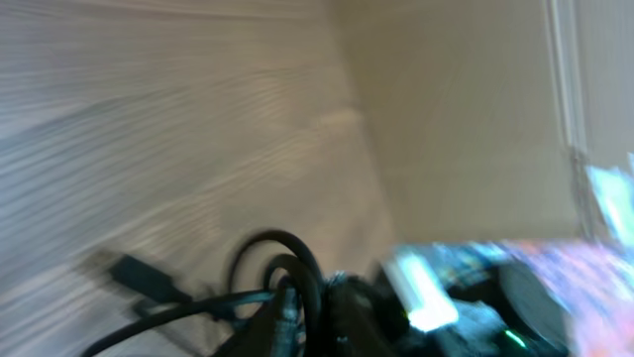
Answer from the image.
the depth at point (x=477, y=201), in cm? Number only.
80.2
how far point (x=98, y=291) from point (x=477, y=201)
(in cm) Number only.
79.0
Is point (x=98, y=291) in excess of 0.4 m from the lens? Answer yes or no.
No.
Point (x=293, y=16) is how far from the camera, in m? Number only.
0.641
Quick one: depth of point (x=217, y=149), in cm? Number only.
43.3
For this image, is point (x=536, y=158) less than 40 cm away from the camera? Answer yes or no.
No.
